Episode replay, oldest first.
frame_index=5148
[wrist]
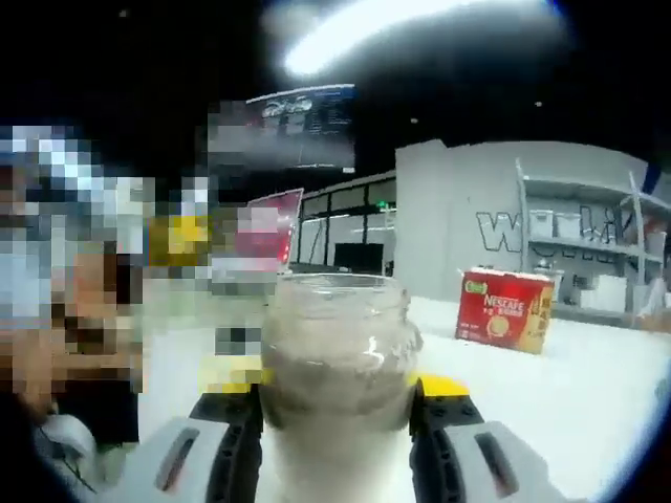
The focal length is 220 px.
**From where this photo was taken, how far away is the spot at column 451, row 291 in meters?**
2.515

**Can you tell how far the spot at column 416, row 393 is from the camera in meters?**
0.089

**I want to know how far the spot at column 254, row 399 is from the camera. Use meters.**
0.080

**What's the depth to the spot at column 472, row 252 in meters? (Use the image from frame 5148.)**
2.350

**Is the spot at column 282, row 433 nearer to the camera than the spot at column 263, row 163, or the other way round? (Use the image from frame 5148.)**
spot at column 282, row 433

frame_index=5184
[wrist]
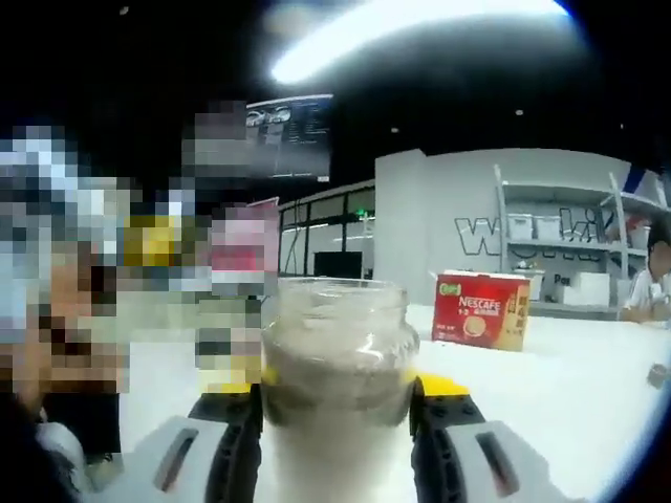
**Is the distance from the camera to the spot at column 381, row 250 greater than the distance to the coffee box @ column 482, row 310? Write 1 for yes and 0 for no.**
1

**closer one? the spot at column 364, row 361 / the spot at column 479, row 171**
spot at column 364, row 361

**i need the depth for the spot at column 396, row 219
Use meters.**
2.736

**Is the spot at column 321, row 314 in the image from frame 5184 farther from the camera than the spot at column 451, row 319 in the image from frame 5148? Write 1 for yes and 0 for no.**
0

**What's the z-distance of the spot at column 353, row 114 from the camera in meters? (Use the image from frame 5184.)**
2.074

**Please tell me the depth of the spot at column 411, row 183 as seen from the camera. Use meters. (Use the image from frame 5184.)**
2.615

